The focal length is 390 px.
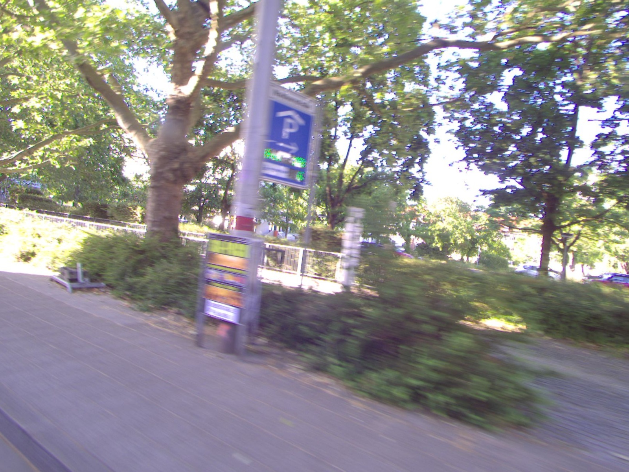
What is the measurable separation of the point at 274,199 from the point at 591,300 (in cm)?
3943

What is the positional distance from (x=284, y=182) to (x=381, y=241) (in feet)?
10.9

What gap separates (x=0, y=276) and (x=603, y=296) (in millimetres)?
12238

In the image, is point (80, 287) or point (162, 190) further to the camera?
point (162, 190)

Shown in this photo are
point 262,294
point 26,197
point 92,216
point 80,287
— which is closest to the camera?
point 262,294

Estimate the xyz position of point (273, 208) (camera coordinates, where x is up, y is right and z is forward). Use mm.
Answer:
(3128, -4801, 46398)

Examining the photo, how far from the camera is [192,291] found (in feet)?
20.0

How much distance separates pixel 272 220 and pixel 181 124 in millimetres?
46821

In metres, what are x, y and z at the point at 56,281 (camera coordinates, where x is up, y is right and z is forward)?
(-0.76, -4.43, 6.97)

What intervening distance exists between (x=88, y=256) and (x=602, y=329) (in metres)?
10.1

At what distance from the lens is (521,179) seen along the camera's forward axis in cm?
1320

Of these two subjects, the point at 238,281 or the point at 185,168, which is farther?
the point at 185,168

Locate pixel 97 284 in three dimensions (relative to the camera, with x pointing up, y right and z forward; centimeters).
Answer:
(-81, -372, 691)

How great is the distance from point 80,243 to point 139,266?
212cm

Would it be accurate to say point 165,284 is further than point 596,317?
No

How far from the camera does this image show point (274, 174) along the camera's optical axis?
260 inches

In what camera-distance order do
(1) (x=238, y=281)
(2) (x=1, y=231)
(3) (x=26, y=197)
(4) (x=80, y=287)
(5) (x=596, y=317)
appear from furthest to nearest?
(3) (x=26, y=197) > (2) (x=1, y=231) > (5) (x=596, y=317) > (4) (x=80, y=287) > (1) (x=238, y=281)

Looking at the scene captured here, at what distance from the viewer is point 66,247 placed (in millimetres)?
8182

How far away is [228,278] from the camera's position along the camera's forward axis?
4.22m

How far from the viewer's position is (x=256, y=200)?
14.2 feet

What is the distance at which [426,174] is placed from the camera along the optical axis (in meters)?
19.8

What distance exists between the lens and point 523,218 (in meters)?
22.7

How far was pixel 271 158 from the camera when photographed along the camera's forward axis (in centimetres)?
654
